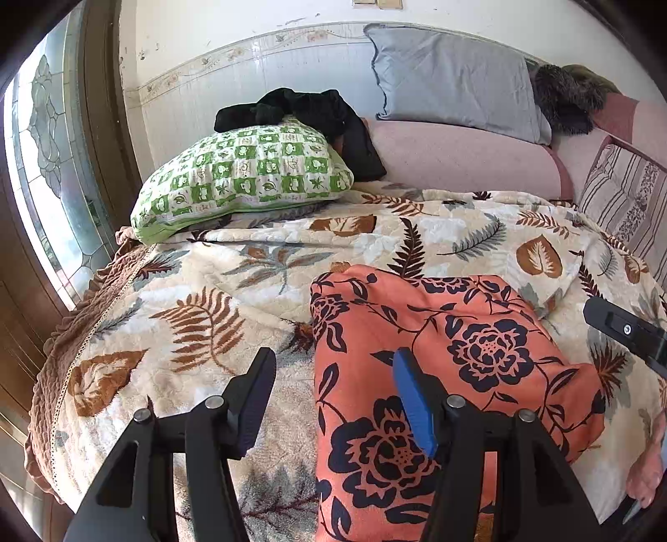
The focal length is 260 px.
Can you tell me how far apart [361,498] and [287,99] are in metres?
0.74

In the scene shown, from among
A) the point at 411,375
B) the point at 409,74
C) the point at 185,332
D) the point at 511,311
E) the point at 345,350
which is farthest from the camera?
the point at 409,74

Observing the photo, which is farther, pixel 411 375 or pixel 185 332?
pixel 185 332

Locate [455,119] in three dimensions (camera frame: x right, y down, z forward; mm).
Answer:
(363, -492, 568)

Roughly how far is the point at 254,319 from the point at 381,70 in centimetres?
76.1

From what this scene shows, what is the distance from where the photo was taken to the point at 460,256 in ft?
1.25

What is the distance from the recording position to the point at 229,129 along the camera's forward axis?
0.49 m

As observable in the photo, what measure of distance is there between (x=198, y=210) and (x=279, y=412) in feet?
1.37

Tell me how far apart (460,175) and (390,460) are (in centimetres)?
65.1

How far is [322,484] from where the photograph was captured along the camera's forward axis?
104 millimetres

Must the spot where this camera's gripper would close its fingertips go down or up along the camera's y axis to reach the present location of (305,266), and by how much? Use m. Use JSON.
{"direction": "up", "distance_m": 0.065}

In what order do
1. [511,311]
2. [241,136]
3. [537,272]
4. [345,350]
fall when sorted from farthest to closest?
1. [241,136]
2. [537,272]
3. [511,311]
4. [345,350]

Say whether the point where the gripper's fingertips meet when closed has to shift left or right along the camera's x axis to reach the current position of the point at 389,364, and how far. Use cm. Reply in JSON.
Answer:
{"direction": "right", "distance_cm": 3.9}

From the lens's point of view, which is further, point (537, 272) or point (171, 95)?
point (171, 95)

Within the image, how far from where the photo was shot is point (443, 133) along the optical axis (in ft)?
1.81

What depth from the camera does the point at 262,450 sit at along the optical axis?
0.17m

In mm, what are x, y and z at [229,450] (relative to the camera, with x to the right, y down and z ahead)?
(-31, 50, 61)

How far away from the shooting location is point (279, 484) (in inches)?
5.82

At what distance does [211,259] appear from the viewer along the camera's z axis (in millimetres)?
417

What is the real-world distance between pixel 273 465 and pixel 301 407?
5.8 centimetres

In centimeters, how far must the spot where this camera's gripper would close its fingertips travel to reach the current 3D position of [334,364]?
4.1

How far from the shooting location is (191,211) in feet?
1.43

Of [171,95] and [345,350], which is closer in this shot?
[345,350]

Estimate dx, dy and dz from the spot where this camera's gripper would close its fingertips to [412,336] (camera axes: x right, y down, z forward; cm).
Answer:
(6.5, 0.5, 6.4)

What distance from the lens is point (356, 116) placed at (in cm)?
55.9

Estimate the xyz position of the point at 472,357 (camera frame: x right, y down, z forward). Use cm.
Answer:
(11.2, 5.6, 17.7)

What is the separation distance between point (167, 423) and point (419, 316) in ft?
0.67
